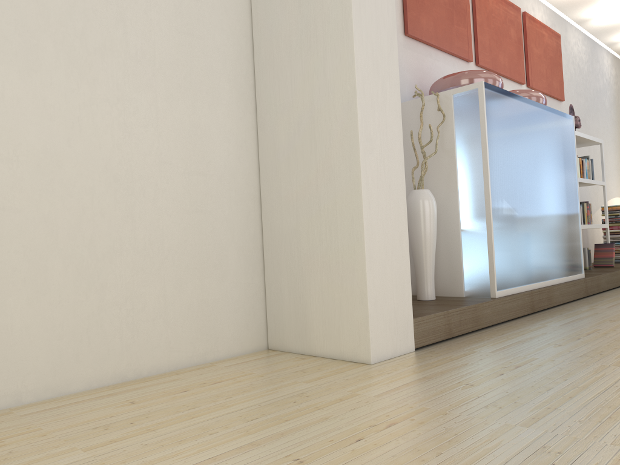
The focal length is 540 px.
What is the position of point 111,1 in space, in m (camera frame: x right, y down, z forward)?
(-0.89, -1.04, 2.42)

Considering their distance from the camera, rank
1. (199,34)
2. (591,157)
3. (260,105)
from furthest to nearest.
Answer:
(591,157) → (260,105) → (199,34)

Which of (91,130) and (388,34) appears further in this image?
(388,34)

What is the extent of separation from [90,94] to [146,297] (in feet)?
3.04

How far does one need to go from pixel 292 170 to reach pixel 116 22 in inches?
42.1

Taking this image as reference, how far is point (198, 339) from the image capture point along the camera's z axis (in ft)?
8.68

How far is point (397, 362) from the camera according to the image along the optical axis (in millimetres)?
2456

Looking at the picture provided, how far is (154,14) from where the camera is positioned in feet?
8.43

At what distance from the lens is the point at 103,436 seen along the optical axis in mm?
1660

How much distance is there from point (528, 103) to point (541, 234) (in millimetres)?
976

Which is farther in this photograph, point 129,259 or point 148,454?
point 129,259

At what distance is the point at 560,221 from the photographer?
4276 millimetres

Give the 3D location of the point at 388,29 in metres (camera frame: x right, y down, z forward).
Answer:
(0.39, -1.01, 2.68)

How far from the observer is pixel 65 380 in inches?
86.1

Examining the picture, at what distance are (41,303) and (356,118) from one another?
155 cm

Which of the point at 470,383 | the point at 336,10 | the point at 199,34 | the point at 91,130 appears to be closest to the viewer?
the point at 470,383

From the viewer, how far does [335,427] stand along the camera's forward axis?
5.36 ft

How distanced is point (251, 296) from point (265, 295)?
10cm

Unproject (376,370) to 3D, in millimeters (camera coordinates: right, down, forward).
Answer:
(289, 600, 2337)

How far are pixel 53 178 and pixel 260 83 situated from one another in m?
1.24

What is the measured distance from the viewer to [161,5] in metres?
2.60

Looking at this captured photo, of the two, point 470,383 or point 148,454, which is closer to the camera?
point 148,454

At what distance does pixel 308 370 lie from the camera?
7.84 feet
